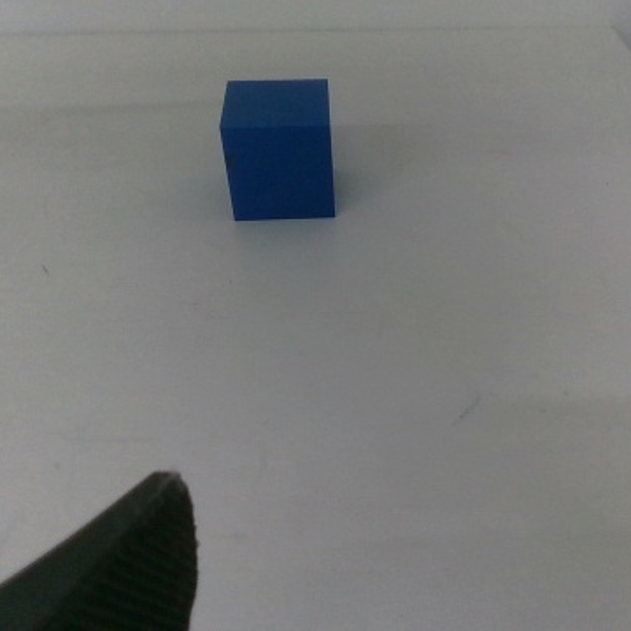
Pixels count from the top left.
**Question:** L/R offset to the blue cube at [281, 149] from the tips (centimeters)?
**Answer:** 5.7 to the left

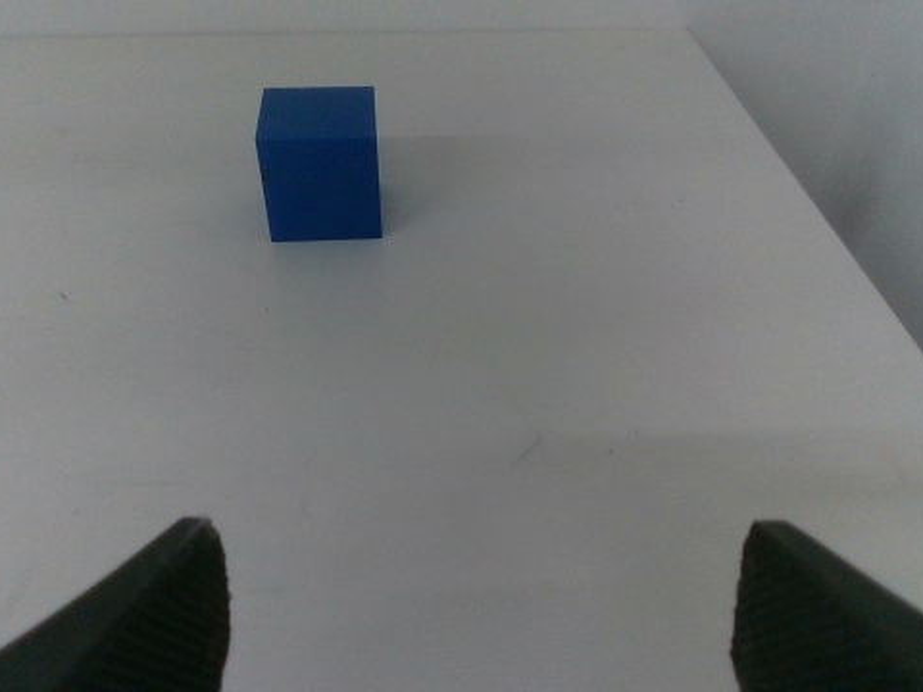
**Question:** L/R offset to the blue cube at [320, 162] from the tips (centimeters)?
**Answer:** 5.8 to the left

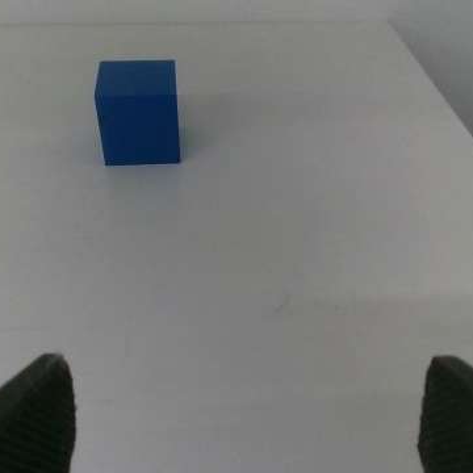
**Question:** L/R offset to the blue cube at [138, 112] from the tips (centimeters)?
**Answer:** 5.7 to the left

